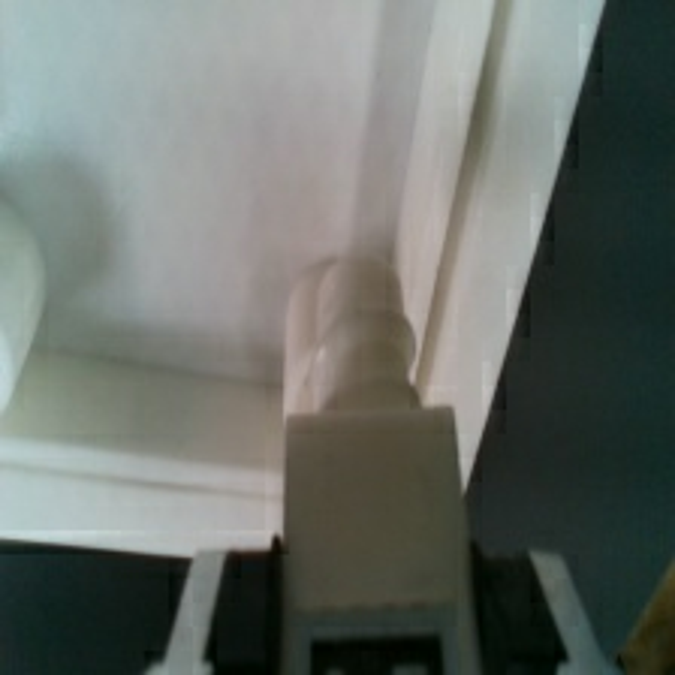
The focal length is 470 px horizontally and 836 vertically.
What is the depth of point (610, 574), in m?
0.256
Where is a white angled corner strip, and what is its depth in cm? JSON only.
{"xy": [537, 49], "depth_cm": 12.2}
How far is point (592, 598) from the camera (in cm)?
26.2
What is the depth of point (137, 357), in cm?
18.0
